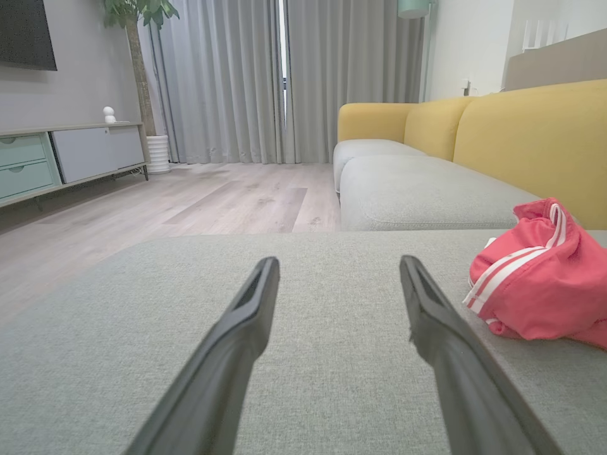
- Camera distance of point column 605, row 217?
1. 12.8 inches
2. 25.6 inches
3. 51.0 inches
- 2
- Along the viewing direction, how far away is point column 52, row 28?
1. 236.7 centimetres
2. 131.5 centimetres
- 1
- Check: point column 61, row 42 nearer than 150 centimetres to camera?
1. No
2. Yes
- 1
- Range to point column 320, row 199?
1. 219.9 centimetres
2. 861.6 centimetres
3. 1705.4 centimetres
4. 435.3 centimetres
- 1
